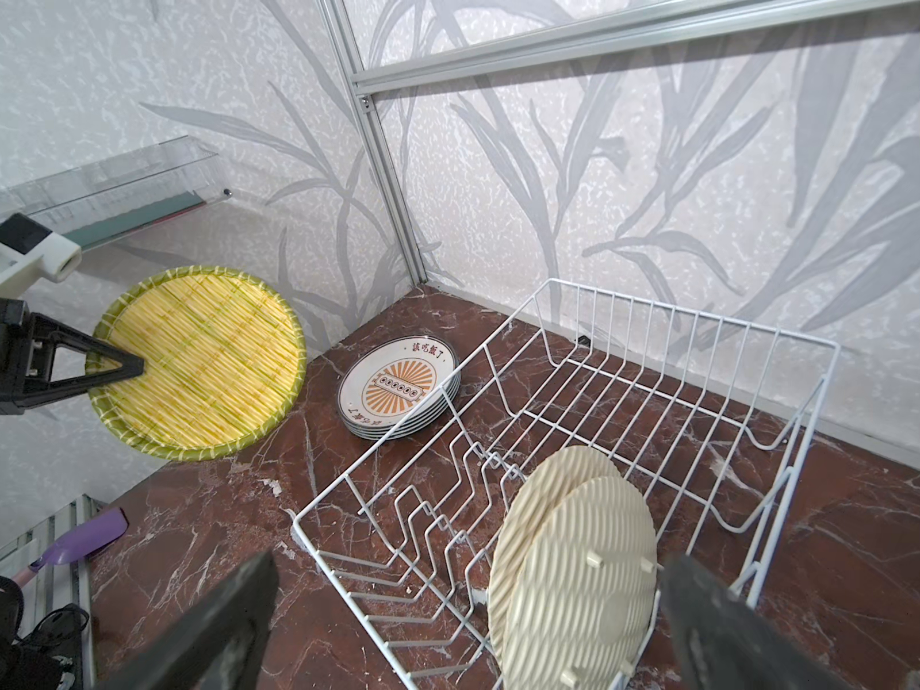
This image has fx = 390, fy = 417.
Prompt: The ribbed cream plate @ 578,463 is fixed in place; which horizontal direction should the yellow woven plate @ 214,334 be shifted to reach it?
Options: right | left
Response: right

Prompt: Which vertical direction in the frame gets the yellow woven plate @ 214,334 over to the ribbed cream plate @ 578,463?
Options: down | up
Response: down

